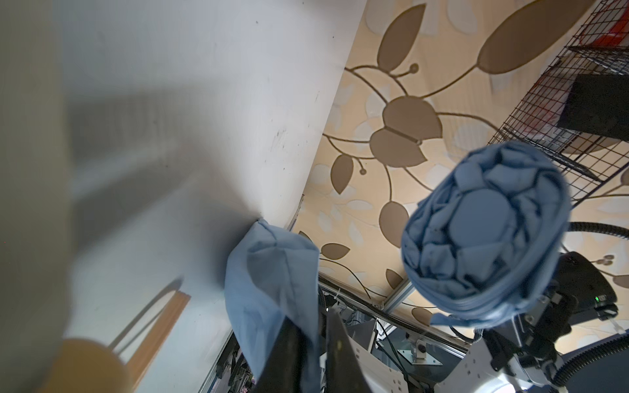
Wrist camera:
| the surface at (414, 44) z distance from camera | 16.0 inches |
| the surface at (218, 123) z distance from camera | 3.6 inches |
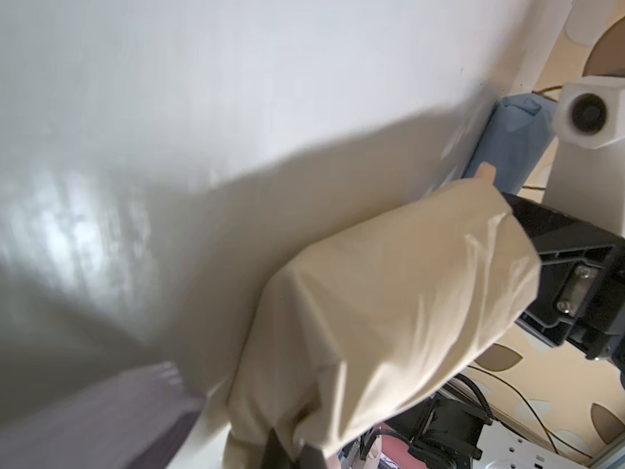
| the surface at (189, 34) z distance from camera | 1.6 inches |
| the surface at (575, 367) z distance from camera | 28.2 inches |
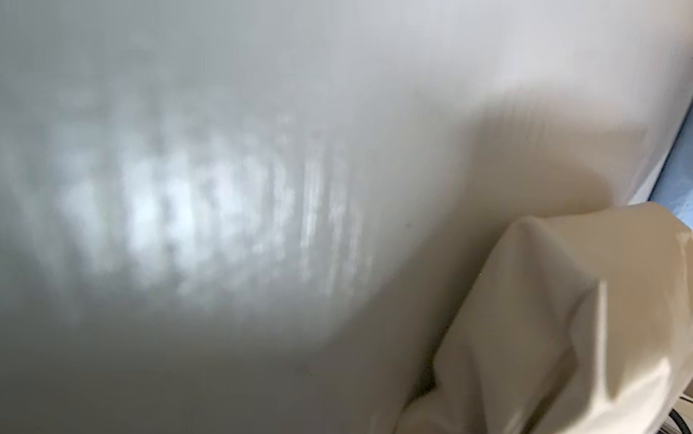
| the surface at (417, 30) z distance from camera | 2.0 inches |
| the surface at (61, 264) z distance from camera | 1.6 inches |
